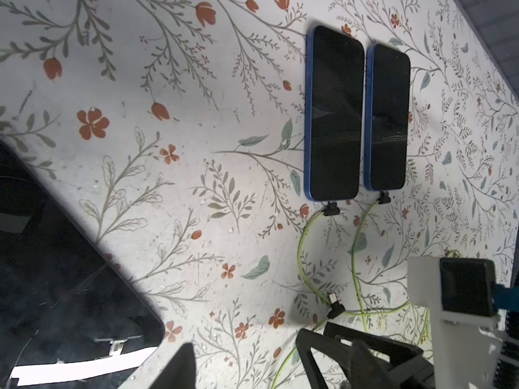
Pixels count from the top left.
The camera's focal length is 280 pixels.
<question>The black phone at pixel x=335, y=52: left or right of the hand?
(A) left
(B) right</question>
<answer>B</answer>
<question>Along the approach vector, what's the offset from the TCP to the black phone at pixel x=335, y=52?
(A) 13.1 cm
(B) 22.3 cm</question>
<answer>B</answer>
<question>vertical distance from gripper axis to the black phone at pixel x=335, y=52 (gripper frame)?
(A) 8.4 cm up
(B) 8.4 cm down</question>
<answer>A</answer>
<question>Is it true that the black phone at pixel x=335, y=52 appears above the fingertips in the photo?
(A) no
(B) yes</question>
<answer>B</answer>
